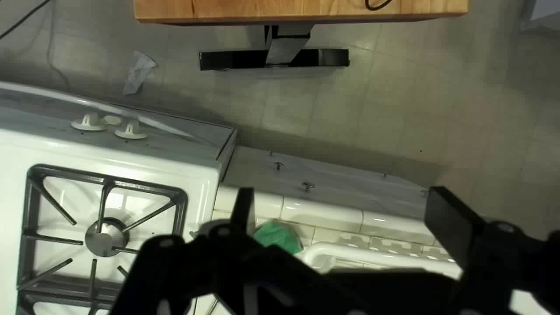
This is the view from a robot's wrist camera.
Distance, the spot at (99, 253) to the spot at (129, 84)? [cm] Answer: About 93.3 cm, straight-line.
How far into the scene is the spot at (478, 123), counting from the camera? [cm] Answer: Around 143.8 cm.
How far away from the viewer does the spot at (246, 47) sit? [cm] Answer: I'd say 133.4 cm.
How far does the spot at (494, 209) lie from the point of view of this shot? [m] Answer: Depth: 1.514 m.
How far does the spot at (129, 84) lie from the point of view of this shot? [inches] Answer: 52.0 in, roughly.
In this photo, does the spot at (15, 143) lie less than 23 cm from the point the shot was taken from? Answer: No
